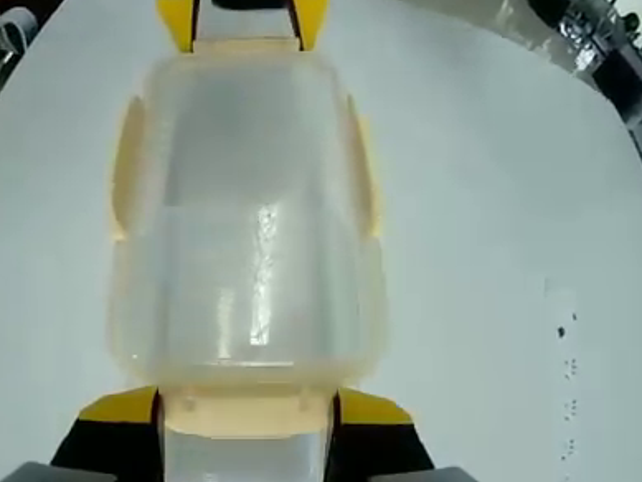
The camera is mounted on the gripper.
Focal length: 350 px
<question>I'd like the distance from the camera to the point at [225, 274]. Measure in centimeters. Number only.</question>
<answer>18.2</answer>
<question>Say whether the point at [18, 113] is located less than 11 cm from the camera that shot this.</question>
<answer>no</answer>
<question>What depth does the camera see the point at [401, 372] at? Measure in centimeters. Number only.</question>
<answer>23.1</answer>
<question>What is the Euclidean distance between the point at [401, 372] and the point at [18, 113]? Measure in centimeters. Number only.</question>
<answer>40.6</answer>
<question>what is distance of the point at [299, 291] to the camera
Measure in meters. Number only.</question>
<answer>0.186</answer>
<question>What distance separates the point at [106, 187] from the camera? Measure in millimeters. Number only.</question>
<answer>223</answer>
